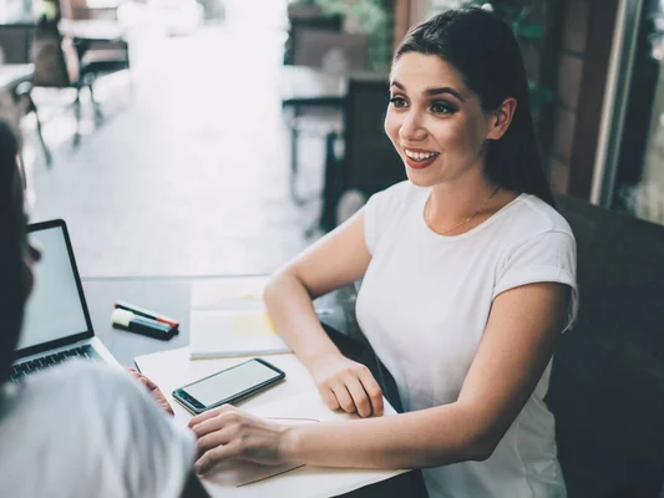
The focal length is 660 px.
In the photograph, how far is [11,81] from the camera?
3.94 metres

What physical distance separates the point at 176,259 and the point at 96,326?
2209mm

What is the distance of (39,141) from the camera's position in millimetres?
5338

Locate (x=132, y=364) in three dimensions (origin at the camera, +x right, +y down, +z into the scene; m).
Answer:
(-0.33, 0.19, 1.10)

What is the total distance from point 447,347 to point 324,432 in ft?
0.92

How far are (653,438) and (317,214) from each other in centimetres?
302

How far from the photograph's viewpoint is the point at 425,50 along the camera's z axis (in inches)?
41.3

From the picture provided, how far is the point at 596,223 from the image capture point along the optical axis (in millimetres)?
1207

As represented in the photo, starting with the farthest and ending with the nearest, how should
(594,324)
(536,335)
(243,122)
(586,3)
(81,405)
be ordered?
(243,122)
(586,3)
(594,324)
(536,335)
(81,405)

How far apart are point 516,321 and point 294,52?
3.97 metres

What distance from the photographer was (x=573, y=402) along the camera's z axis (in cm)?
122

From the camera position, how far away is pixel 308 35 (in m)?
4.42

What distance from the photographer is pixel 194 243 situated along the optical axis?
359 cm

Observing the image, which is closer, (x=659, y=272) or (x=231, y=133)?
(x=659, y=272)

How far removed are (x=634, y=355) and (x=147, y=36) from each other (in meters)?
9.92

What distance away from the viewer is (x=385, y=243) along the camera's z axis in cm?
123

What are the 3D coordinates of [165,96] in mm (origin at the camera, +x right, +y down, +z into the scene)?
(-1743, -1593, 6857)

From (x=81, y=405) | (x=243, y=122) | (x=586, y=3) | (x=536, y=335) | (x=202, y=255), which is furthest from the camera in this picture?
(x=243, y=122)

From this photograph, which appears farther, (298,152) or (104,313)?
(298,152)

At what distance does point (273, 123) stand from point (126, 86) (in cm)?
227

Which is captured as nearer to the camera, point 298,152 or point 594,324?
point 594,324

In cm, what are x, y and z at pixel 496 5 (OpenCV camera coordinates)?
(61, -90, 243)

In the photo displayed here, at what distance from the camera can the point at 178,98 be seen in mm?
6771
